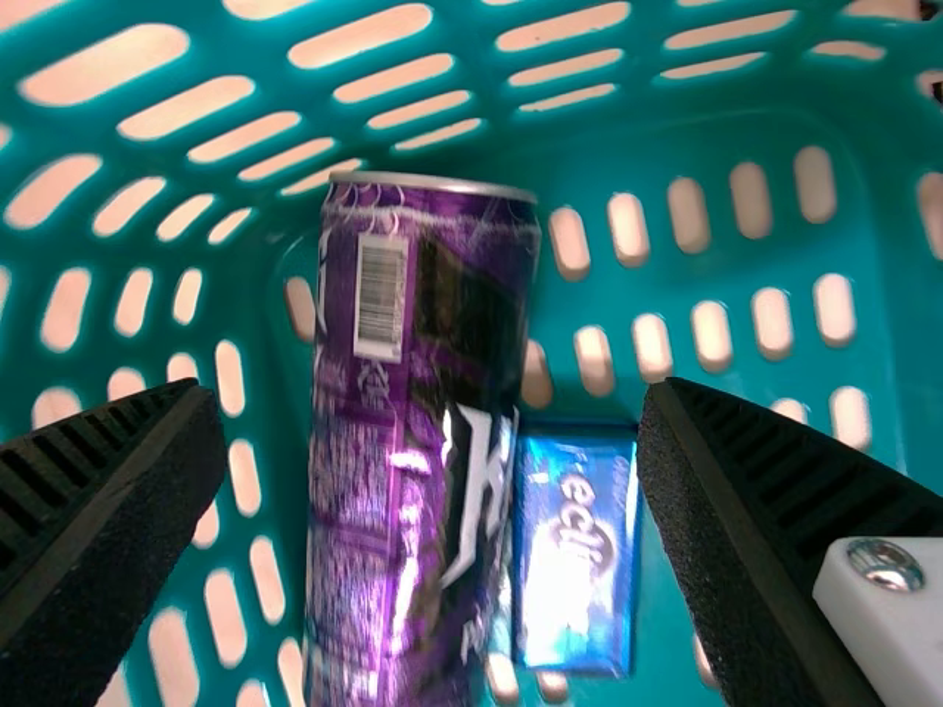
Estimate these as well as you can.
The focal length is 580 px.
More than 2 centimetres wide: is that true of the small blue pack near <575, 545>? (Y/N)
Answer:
Y
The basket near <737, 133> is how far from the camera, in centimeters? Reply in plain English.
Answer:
The depth is 16.3 centimetres.
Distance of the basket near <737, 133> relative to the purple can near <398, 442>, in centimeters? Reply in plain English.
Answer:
12.8 centimetres
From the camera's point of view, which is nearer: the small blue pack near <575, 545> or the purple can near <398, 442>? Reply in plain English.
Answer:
The purple can is closer.
